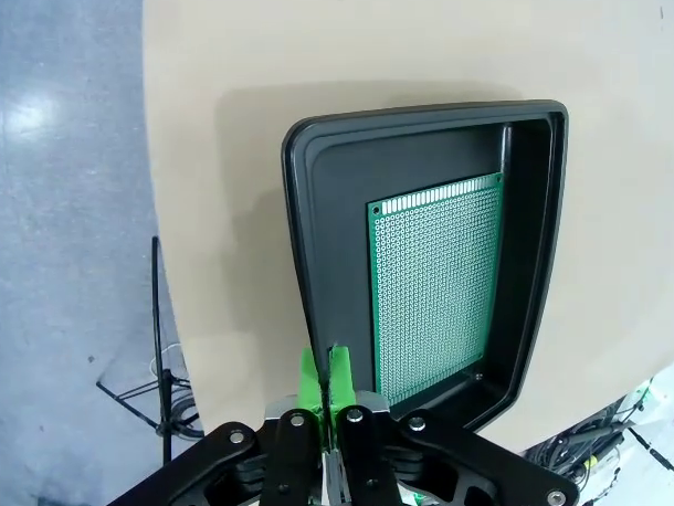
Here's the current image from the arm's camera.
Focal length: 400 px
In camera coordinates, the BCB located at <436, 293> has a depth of 18.2 cm.
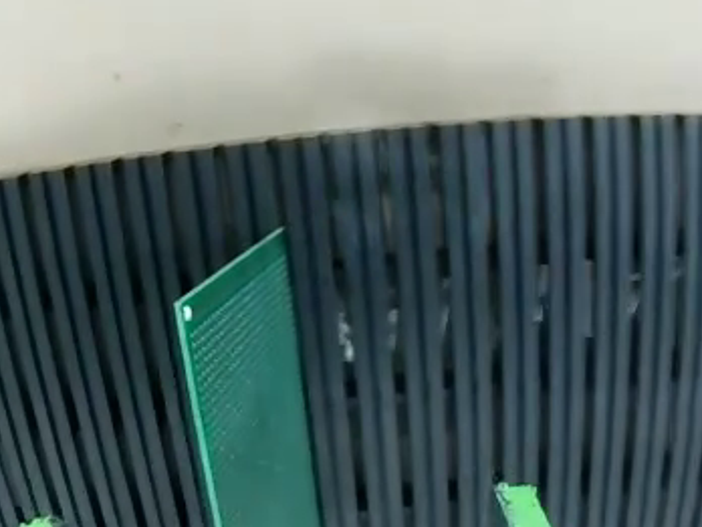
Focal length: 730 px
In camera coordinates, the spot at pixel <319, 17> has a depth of 22.6 cm.
